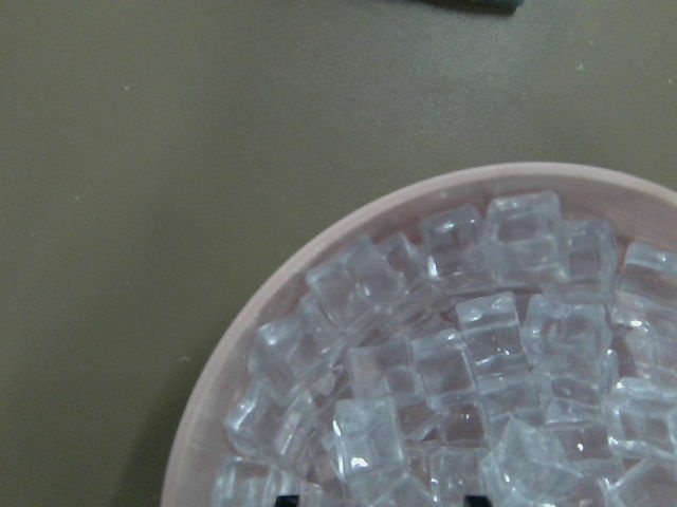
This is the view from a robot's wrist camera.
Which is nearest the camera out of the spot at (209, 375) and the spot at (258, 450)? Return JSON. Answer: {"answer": "spot at (209, 375)"}
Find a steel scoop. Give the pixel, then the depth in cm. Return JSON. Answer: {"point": null, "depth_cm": null}
